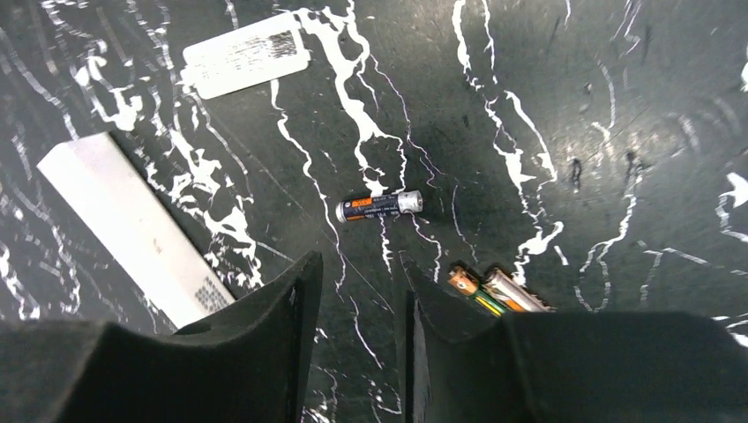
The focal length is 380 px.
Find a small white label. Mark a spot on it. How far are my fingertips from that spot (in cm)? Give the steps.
Where the fingertips would meet: at (354, 260), depth ≈ 14.9 cm
Small white label: at (258, 53), depth ≈ 17.2 cm
Ahead = object depth − fingertip depth = 17.2 − 14.9 = 2.3 cm
Right of the fingertips ≈ -4.5 cm
Down from the fingertips ≈ -9.1 cm
Distance = √(ahead² + right² + down²) = √(2.3² + (-4.5)² + (-9.1)²) = 10.4 cm
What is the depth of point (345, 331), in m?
0.232
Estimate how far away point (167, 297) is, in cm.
21.7
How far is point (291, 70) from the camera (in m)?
0.173
